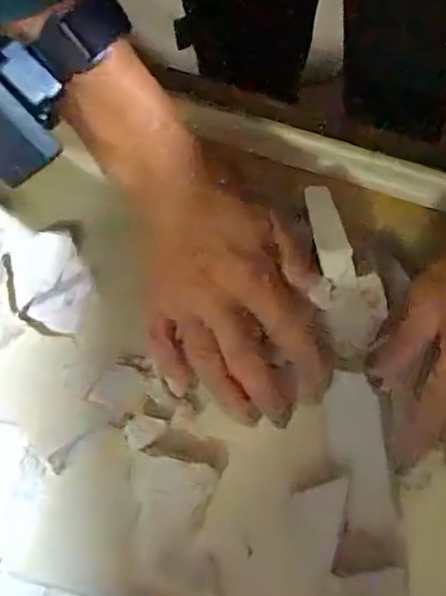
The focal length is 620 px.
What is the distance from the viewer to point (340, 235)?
1.171 ft

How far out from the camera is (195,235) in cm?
33.6

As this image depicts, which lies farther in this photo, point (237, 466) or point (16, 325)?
point (16, 325)

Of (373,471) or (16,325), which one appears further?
(16,325)

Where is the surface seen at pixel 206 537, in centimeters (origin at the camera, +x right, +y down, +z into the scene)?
(-0.7, 13.2, 36.6)

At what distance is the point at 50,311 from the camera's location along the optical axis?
40.1 cm

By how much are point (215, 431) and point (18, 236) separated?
0.18 meters

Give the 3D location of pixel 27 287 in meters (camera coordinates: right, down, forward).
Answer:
(-0.122, -0.008, 0.411)

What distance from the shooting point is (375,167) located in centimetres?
40.5

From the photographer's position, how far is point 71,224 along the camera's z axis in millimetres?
417

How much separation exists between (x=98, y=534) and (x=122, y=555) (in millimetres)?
17

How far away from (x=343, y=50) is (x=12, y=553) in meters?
0.49

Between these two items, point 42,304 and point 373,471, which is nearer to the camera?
point 373,471

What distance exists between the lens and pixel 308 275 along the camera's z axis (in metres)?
0.36

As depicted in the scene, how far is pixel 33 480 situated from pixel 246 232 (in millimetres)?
188

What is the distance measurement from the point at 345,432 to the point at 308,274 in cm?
9.2

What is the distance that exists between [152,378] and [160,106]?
6.40 inches

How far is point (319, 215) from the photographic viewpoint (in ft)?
1.22

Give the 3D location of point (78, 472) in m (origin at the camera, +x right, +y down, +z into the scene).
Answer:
(-0.081, 0.098, 0.380)

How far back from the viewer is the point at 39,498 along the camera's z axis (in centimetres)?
37.7

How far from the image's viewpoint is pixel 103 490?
1.235ft
